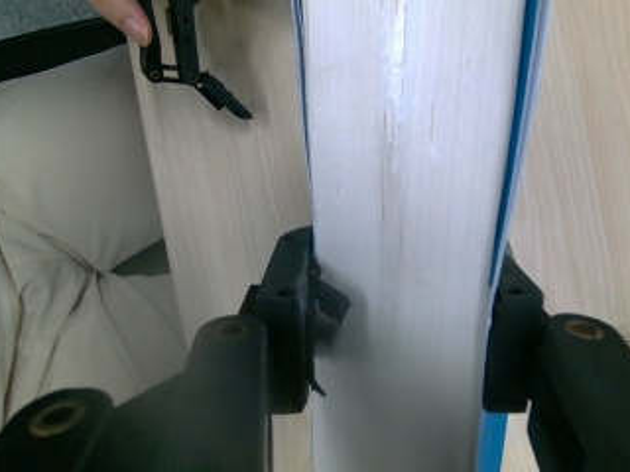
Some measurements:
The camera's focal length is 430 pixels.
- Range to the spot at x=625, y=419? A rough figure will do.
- About 0.05 m.
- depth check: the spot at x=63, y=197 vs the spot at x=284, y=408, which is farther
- The spot at x=63, y=197 is the farther one.
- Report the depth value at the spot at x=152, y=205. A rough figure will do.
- 0.44 m from the camera.
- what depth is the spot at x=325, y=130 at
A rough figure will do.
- Depth: 0.08 m.
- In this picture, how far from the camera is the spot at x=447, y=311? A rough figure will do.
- The camera is 0.08 m from the spot at x=447, y=311.
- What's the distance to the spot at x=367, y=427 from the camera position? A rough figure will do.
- I'd say 0.09 m.
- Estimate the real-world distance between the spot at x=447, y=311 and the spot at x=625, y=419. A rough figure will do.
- It comes to 0.03 m.
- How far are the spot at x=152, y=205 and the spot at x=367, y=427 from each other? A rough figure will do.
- Just about 0.39 m.
